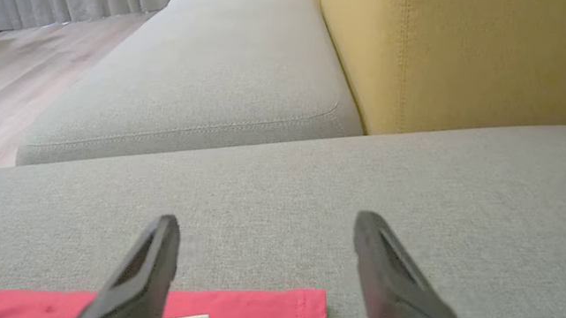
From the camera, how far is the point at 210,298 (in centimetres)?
25.7

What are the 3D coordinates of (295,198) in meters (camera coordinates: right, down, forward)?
(0.010, 0.034, 0.368)

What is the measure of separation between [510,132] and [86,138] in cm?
57.2

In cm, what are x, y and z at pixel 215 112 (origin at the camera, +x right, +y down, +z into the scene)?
(-10.2, -6.9, 65.8)

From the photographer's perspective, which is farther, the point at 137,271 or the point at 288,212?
the point at 288,212

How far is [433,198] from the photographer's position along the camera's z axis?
0.355 m

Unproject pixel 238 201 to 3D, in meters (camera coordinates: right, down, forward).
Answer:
(-0.038, 0.037, 0.370)

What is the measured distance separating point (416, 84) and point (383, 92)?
0.058 meters

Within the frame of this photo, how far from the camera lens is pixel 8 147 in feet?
4.960

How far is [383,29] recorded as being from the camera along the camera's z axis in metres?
0.579

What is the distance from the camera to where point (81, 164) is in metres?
0.497

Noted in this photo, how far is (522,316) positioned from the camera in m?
0.248

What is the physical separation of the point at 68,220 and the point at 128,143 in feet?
0.952

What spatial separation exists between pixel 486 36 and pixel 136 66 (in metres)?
0.600

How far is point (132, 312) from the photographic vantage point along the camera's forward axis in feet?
0.251

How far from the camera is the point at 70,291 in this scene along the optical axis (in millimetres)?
290

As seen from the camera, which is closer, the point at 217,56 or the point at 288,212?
the point at 288,212

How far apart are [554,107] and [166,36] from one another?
2.570 feet

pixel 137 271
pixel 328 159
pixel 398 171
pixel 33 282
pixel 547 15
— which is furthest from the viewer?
pixel 547 15

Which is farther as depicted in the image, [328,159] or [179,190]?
[328,159]

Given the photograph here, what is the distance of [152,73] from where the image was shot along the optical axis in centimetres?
78.0

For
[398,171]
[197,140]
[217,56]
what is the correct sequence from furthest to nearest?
1. [217,56]
2. [197,140]
3. [398,171]
